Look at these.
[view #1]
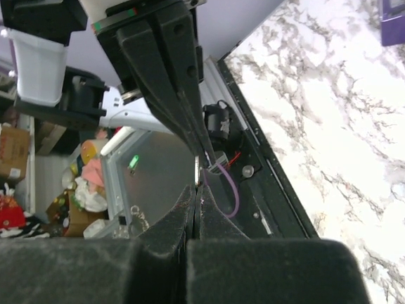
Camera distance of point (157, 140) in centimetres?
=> It's about 88.9 centimeters away.
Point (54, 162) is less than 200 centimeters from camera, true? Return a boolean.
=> false
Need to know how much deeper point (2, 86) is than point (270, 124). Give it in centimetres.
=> Close to 174.0 centimeters.
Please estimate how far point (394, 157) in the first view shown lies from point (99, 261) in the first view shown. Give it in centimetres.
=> roughly 54.8 centimeters
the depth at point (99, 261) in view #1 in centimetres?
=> It's 3.3 centimeters away.
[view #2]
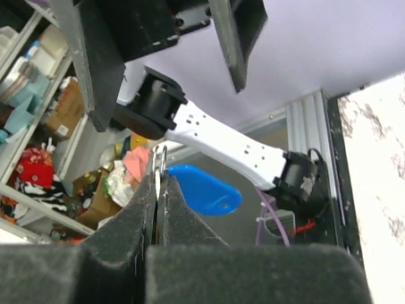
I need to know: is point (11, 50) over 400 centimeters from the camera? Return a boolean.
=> false
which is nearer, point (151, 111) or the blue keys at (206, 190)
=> The blue keys at (206, 190), by the look of it.
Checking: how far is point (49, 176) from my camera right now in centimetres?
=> Point (49, 176) sits about 201.9 centimeters away.
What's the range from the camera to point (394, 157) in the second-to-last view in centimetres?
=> The depth is 46.1 centimeters.
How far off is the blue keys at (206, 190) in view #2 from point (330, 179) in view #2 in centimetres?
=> 59.6 centimeters
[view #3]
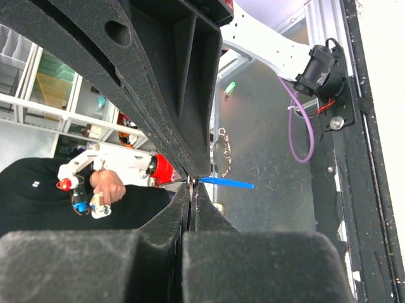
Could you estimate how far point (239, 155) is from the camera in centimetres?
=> 79.2 centimeters or so.
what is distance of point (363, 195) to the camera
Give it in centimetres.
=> Depth: 46.9 centimeters.
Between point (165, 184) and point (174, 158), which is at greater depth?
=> Point (165, 184) sits farther back.
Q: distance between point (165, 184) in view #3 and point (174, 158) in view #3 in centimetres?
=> Best guess: 101.3 centimeters.
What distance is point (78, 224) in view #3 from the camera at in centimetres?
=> Estimated at 88.6 centimeters.
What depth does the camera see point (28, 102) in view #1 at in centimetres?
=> Point (28, 102) in view #1 sits about 42.0 centimeters away.
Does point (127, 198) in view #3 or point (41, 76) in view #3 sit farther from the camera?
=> Point (41, 76) in view #3 lies farther out.
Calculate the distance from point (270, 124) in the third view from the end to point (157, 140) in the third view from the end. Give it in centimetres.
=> Roughly 39.5 centimeters.
